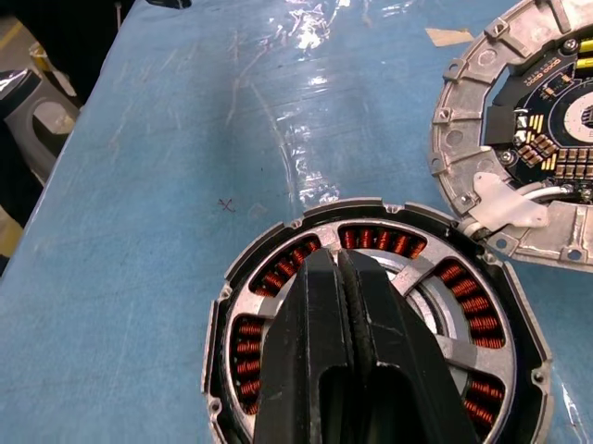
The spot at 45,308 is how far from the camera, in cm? 18.5cm
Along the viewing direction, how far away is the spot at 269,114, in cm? 24.5cm
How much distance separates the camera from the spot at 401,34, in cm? 27.2cm
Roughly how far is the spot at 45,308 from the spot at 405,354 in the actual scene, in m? 0.191m
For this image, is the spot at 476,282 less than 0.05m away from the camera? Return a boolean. False
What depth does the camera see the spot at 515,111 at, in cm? 11.6cm
